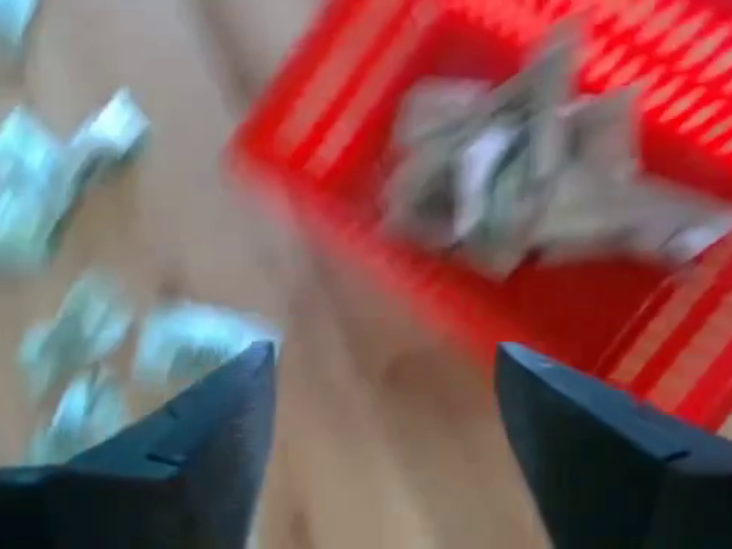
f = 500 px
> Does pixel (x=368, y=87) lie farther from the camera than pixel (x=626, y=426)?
Yes
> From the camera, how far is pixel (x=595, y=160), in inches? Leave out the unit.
6.7
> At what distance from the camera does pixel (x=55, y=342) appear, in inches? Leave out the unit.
8.8
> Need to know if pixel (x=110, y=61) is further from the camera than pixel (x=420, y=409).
Yes
